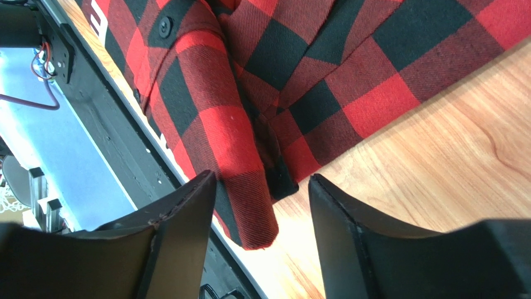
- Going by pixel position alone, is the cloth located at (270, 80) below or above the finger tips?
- above
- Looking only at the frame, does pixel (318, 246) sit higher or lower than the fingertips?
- lower
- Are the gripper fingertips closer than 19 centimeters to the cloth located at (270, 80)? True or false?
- true
